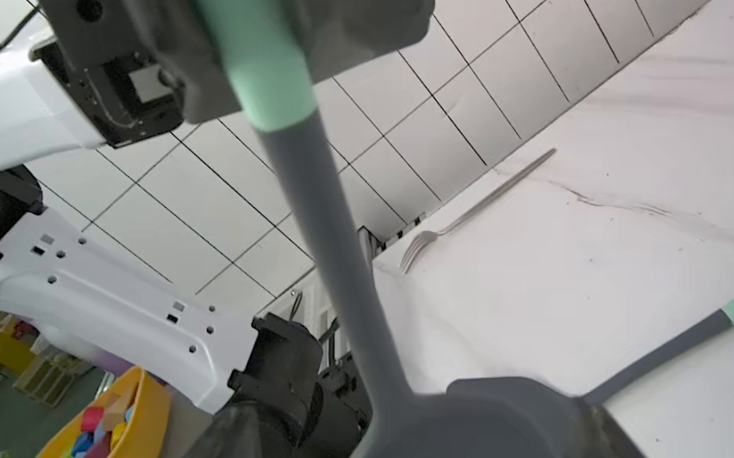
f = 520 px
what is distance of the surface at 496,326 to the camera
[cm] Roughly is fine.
50cm
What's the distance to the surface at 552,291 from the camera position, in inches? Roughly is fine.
19in
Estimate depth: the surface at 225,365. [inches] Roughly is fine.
17in
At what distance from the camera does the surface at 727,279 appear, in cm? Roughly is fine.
37cm
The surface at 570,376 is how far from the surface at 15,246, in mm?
409mm
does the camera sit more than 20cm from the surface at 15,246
yes
